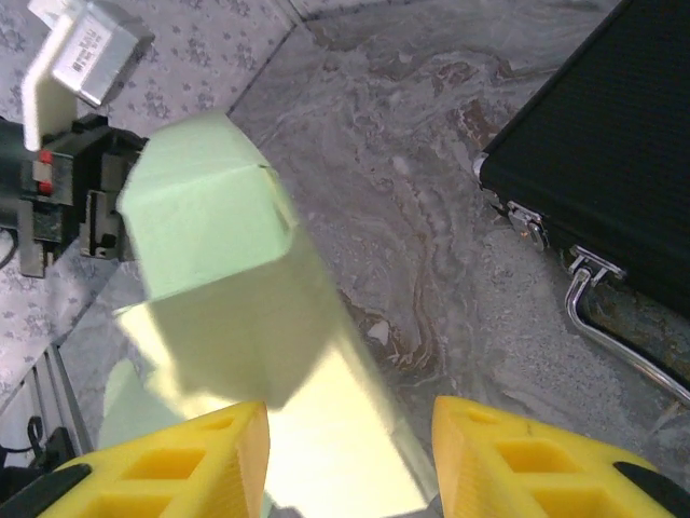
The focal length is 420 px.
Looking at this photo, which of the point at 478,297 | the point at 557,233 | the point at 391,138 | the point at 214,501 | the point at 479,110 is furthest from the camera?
the point at 391,138

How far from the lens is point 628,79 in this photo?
10.04 inches

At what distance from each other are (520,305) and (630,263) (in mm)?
83

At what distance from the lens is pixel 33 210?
19.2cm

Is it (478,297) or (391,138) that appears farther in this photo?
(391,138)

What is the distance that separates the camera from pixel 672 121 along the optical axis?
0.227 m

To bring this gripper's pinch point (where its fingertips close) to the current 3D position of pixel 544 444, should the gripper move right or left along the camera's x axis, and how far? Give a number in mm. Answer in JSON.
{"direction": "right", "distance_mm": 32}

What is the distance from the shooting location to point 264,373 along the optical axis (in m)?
0.091

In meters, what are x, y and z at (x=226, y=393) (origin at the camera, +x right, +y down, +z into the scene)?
(-0.026, 0.029, 0.091)

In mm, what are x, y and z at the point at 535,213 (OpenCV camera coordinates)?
(118, -29, 263)

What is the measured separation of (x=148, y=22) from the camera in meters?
0.653

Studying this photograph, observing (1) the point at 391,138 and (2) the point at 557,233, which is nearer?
(2) the point at 557,233

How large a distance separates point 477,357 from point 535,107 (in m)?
0.176

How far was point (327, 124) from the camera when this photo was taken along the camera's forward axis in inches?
21.63

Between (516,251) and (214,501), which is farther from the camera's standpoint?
(516,251)

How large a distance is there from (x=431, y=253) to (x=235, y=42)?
23.98 inches

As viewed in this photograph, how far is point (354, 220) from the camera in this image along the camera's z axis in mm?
430

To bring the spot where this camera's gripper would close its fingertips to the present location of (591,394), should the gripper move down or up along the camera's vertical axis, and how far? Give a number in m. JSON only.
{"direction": "down", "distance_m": 0.044}

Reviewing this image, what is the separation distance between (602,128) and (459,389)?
0.187 m

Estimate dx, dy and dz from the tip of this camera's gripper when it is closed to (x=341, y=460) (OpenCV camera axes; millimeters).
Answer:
(-2, 15, 11)

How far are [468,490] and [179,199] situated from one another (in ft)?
0.284

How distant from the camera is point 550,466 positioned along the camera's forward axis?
7.1cm

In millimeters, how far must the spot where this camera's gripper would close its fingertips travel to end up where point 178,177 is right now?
74

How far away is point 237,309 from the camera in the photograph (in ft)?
0.279

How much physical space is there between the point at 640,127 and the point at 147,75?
2.277 feet

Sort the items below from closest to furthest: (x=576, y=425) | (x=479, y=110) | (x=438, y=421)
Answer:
(x=438, y=421), (x=576, y=425), (x=479, y=110)

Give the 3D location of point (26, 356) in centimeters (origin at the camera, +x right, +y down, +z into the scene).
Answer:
(-53.1, 16.1, 69.1)
